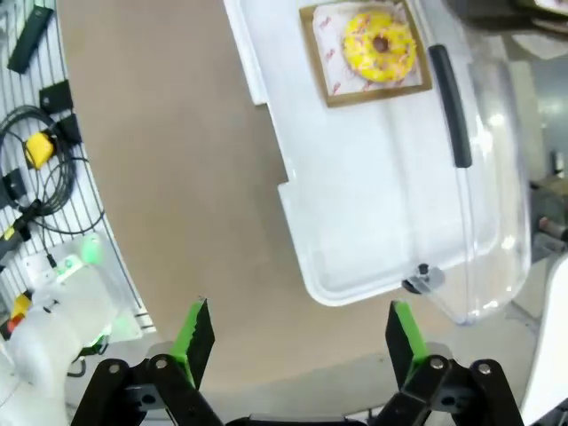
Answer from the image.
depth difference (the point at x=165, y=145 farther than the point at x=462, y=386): 12 inches
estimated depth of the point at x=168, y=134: 15 inches
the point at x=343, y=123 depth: 15 inches
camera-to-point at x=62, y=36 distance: 13 inches
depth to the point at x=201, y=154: 15 inches
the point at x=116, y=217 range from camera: 16 inches
